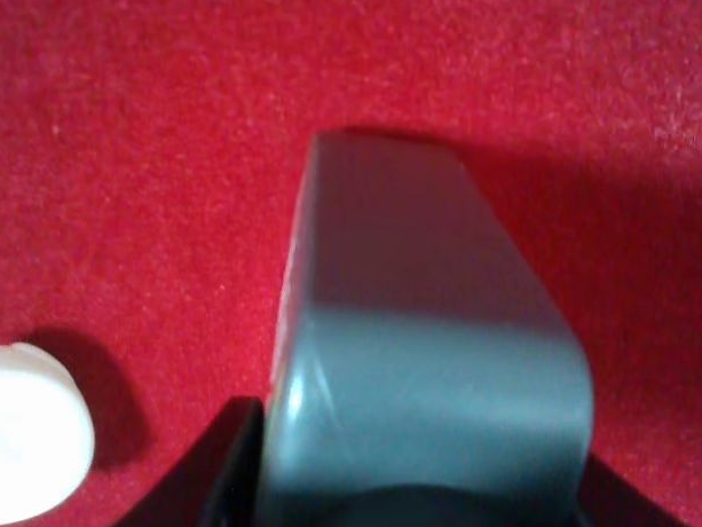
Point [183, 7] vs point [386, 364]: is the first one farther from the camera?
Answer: yes
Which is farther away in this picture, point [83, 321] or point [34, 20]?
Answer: Point [83, 321] is more distant.
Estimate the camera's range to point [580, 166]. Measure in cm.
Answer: Maybe 17 centimeters.
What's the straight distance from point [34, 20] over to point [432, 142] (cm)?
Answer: Best guess: 10 centimeters.
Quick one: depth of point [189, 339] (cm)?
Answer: That's 19 centimeters.
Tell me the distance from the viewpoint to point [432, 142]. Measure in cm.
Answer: Looks like 17 centimeters.
